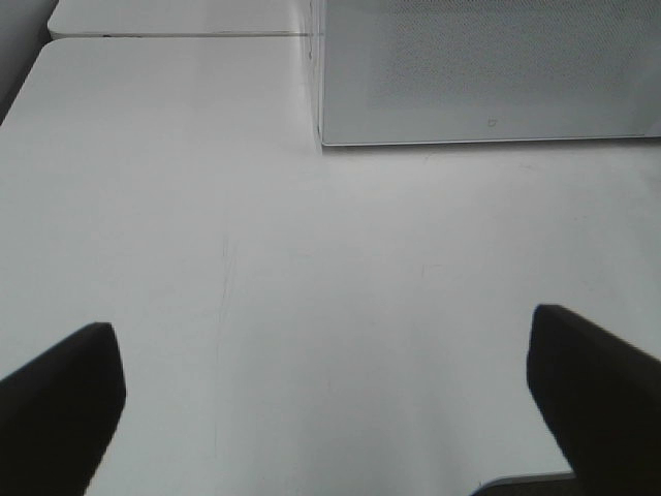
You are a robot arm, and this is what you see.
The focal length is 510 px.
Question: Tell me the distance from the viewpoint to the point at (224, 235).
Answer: The depth is 18 inches.

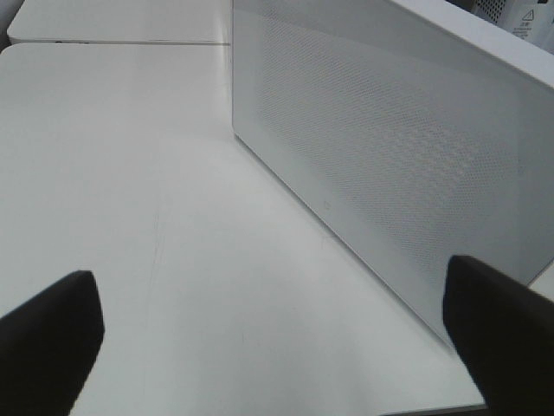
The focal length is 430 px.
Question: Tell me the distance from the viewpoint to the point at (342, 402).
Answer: The depth is 14 inches.

